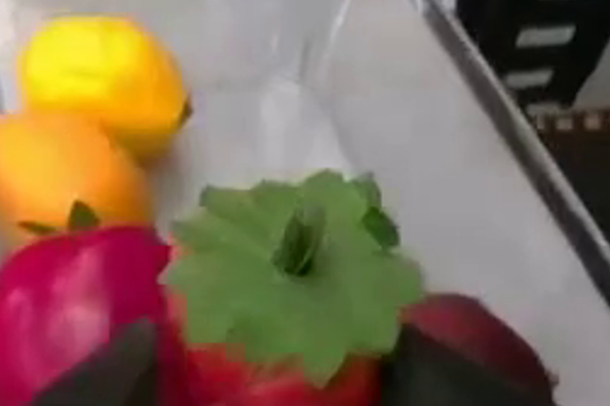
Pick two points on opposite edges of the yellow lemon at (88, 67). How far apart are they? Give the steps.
Real span ≈ 6.4 cm
Edge pixels: (29, 38), (186, 115)
Span in pixels = √((186 − 29)² + (115 − 38)²) = 175 px
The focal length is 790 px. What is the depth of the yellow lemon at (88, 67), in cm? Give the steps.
Depth = focal length × real span / span in pixels = 790 × 6.4 / 175 = 28.9 cm
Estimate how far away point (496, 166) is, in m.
0.324
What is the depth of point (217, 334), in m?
0.088
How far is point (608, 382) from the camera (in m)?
0.263
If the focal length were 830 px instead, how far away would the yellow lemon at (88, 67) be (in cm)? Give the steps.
Depth = focal length × real span / span in pixels = 830 × 6.4 / 175 = 30.4 cm
